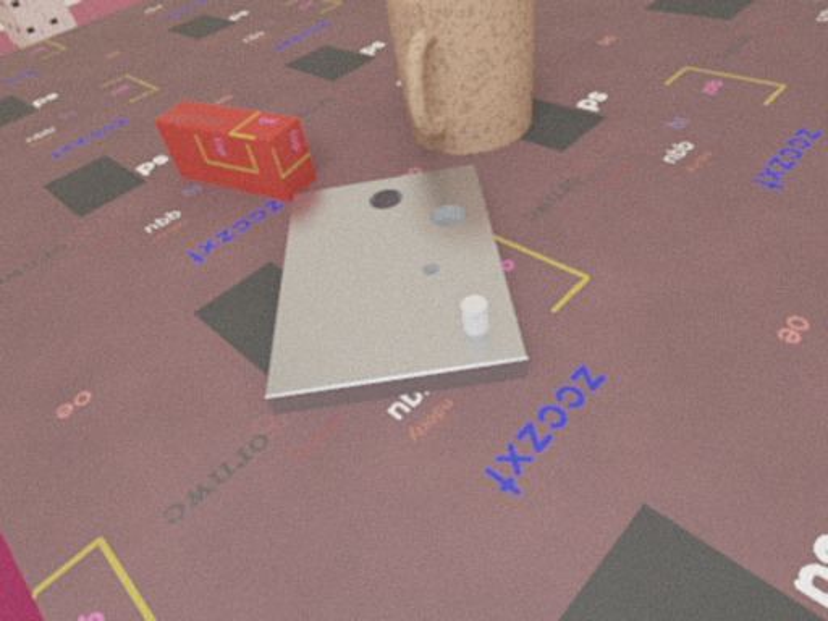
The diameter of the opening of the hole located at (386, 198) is 0.021 m.
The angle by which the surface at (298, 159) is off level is 90°.
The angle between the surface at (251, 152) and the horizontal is 90°.
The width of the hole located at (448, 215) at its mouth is 0.019 m.
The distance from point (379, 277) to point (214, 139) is 0.165 m.
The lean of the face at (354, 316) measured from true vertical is 90°.
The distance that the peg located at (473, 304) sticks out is 0.014 m.
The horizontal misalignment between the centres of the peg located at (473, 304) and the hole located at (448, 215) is 0.087 m.
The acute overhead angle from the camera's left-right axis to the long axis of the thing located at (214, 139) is 30°.
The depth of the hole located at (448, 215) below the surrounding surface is 0.009 m.
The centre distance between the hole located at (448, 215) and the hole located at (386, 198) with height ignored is 0.043 m.
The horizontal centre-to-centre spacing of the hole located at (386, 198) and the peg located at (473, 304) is 0.119 m.
